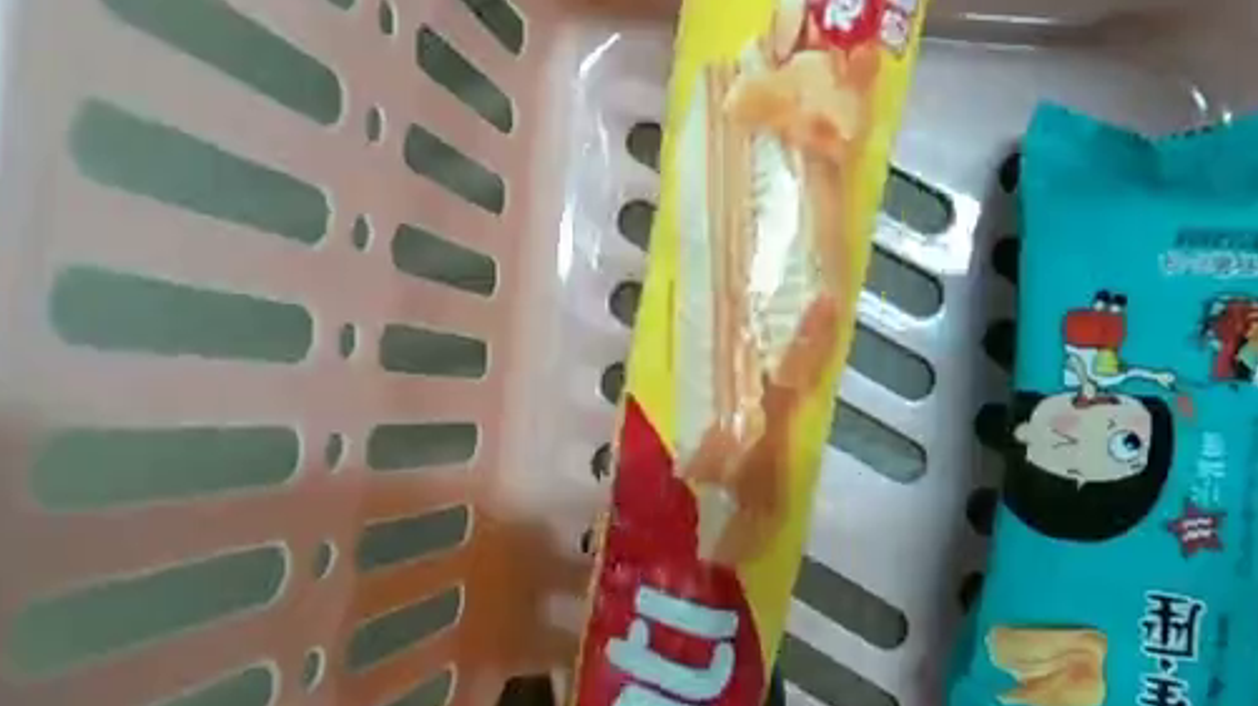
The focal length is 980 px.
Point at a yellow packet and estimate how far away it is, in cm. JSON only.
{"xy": [762, 270], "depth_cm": 10.0}
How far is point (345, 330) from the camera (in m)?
0.144
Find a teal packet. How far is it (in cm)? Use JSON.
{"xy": [1143, 473], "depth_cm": 17.6}
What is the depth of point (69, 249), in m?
0.093
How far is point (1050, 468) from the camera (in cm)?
17.9
